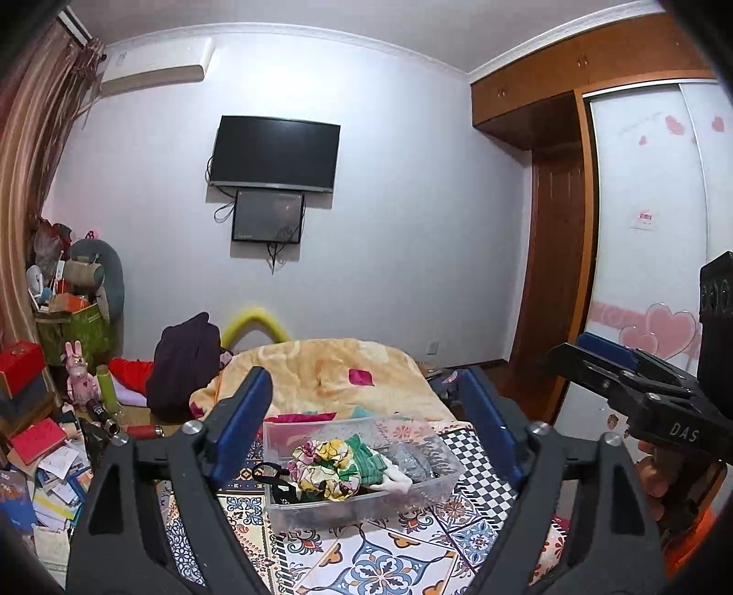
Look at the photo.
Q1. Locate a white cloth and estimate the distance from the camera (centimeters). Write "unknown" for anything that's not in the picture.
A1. (396, 478), 29.0cm

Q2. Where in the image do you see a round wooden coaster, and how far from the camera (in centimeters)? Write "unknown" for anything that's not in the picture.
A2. unknown

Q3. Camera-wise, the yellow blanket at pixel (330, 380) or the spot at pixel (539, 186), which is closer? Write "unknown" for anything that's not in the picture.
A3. The yellow blanket at pixel (330, 380) is the nearer one.

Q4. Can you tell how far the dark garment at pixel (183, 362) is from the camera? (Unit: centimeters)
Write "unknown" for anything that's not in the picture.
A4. Maybe 76.6cm.

